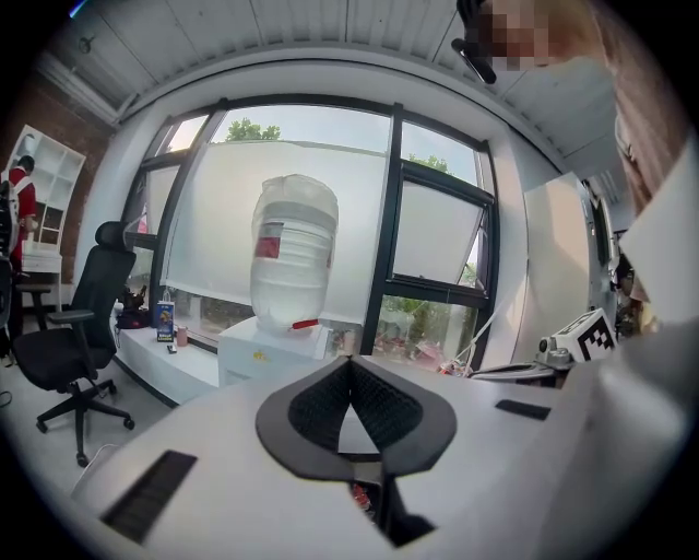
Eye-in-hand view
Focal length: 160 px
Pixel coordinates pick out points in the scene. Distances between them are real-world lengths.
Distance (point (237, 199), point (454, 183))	159.7 centimeters
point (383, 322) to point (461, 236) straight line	90.8 centimeters
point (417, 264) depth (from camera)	110.2 centimeters
